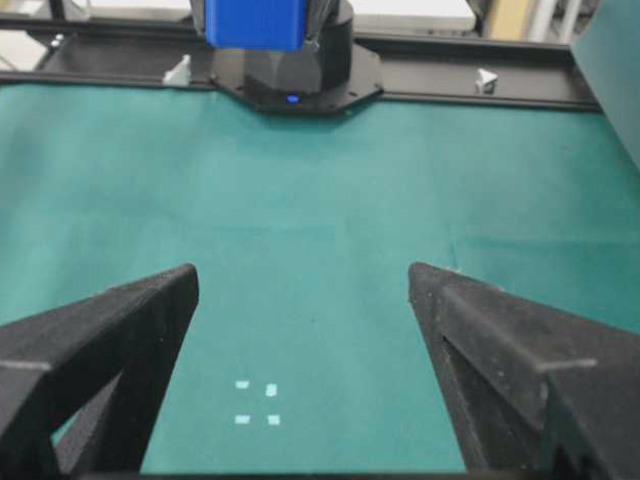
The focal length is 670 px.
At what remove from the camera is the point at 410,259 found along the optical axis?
55.8cm

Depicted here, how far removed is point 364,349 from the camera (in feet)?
1.572

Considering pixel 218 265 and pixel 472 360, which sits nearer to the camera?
pixel 472 360

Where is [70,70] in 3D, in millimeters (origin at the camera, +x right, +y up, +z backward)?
(-274, 186, -730)

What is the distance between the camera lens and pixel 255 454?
16.02 inches

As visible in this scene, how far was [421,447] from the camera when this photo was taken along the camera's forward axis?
0.425m

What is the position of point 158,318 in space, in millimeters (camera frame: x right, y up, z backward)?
(-32, -15, -130)

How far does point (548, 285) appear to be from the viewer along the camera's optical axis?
0.553 metres

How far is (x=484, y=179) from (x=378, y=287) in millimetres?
193

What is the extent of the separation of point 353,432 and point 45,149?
0.393m

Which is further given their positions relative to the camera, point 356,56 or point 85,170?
point 356,56

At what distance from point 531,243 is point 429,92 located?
23.9 centimetres

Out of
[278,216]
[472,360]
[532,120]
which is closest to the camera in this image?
[472,360]

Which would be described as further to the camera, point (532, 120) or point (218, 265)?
point (532, 120)

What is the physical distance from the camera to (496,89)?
772mm

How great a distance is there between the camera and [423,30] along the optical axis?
3.211 ft

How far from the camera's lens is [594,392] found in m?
0.084

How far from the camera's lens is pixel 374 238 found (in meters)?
0.573

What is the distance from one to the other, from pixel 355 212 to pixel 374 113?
171 millimetres

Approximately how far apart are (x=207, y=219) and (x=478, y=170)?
27.5 centimetres

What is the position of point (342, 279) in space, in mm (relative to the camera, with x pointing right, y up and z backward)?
(18, -32, -531)

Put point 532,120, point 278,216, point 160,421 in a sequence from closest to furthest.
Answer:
point 160,421 → point 278,216 → point 532,120

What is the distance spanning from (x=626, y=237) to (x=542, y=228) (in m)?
0.077
